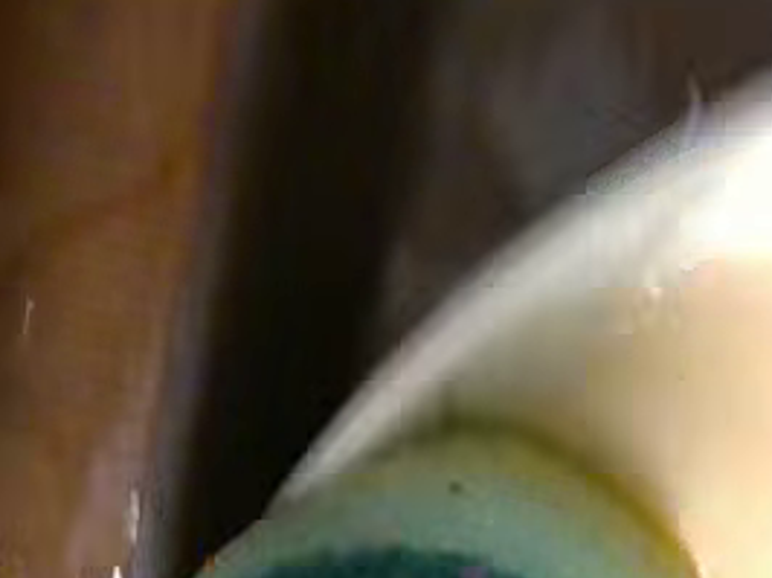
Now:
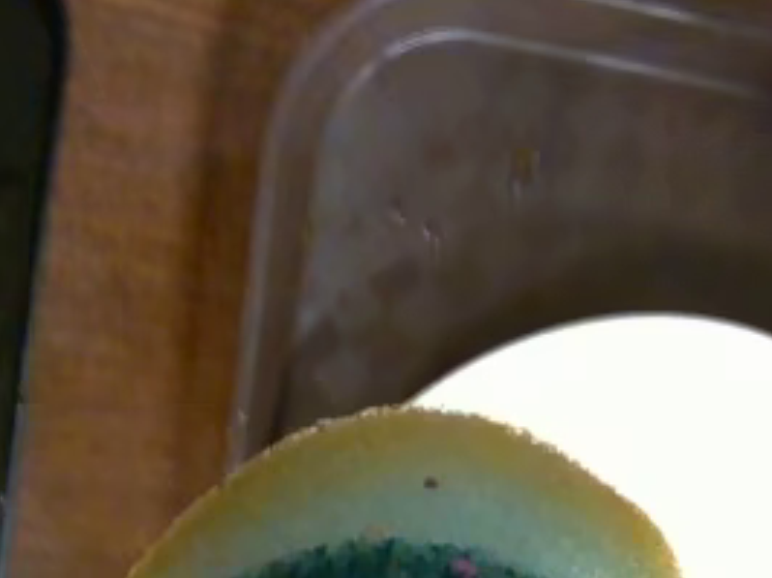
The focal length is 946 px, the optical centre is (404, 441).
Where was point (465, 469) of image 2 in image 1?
moved
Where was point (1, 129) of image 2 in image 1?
out of view
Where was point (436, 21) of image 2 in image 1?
out of view
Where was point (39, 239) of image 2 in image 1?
out of view
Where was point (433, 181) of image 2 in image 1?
out of view
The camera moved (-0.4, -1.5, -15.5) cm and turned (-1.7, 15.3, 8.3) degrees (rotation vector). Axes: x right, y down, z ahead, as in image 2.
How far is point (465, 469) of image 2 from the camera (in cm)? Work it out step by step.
Match in image 1: it moved, so can't triangulate
Depth ≈ 8.3 cm
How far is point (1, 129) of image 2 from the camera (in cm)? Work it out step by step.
Match in image 1: out of view, so can't triangulate
Depth ≈ 20.8 cm
